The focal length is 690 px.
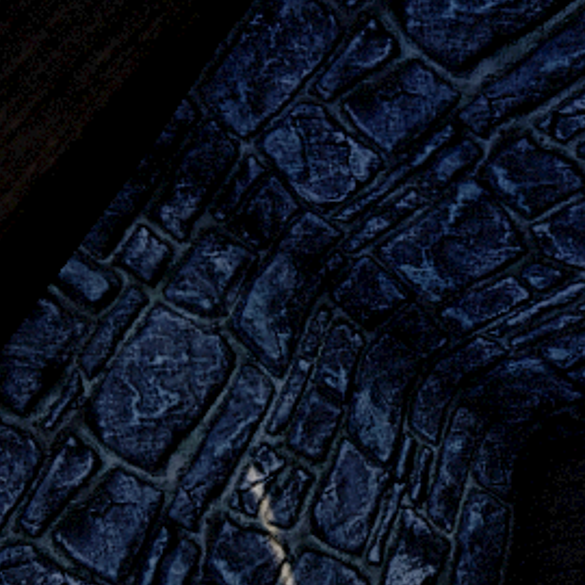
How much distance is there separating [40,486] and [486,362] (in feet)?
13.7

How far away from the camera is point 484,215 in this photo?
5444 millimetres

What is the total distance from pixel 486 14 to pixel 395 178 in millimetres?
1346

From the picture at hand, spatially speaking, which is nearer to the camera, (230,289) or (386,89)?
(386,89)

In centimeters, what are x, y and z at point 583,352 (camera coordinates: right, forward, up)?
(255, 606, -55)

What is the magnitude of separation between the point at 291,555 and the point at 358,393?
1.66 m

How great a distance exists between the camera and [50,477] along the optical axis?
4.30 metres

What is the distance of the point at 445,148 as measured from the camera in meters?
5.17

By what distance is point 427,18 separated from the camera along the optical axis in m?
4.60

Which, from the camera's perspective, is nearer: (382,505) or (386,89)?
(386,89)

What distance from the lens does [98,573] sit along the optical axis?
13.7ft

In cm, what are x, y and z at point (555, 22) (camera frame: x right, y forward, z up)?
(155, 437, 155)

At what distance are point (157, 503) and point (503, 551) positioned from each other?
3497 mm

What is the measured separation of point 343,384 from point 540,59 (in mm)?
2915

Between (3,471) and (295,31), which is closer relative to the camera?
(3,471)

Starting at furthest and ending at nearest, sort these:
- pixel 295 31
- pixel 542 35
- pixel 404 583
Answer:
pixel 404 583 > pixel 295 31 > pixel 542 35

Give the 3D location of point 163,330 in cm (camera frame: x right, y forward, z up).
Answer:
(-98, 528, -32)

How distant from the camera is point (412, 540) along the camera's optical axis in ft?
18.7

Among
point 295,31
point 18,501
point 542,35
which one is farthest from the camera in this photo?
point 295,31

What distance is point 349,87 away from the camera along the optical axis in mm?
5092

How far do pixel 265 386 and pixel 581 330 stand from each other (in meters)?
2.73

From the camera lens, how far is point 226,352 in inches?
217

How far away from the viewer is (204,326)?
551 centimetres
